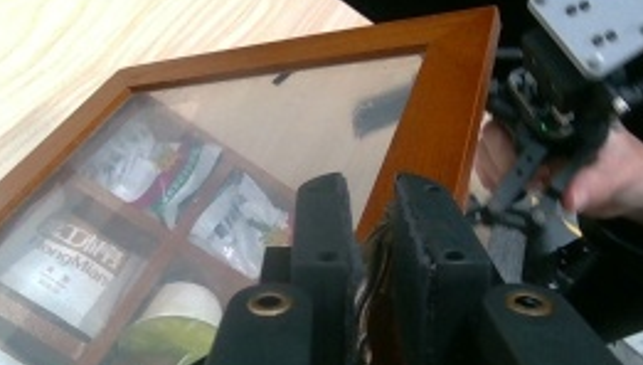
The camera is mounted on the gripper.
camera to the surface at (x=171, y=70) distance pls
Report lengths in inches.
It's about 10.8 in away.

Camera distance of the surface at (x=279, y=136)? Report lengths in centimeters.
20.8 cm.

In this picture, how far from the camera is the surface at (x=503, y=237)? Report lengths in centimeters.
About 148.6 cm from the camera.

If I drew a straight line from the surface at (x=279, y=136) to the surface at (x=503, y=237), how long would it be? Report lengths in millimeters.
I'd say 1391 mm.

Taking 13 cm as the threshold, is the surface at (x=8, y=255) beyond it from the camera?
yep

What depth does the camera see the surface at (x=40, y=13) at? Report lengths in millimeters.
Roughly 349 mm from the viewpoint.

